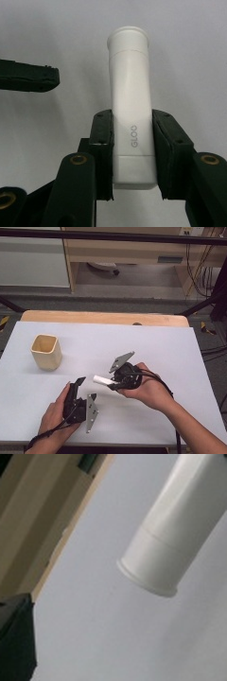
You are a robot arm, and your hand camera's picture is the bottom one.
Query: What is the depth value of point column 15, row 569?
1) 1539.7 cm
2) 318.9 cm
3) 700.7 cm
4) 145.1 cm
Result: 4
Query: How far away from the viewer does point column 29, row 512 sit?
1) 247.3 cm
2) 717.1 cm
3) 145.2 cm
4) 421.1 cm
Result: 3
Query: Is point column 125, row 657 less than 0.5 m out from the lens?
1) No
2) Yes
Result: 2
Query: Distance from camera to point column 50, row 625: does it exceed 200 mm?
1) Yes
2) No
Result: 1
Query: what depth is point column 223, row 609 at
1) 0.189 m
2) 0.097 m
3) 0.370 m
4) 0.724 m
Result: 1
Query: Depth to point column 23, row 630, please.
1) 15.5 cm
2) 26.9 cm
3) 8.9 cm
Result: 3
